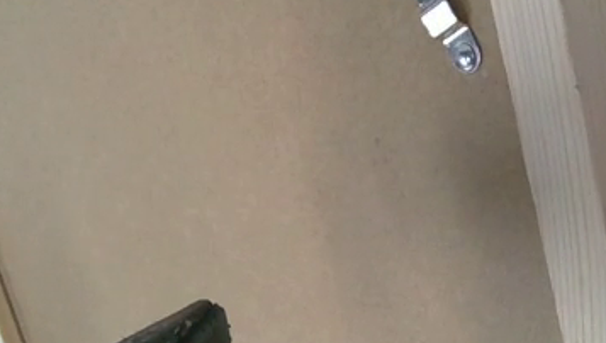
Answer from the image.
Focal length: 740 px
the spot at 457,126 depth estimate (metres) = 0.164
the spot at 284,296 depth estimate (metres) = 0.230
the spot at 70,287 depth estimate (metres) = 0.346
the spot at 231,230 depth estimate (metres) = 0.243
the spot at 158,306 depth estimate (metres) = 0.292
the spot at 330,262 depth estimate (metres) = 0.210
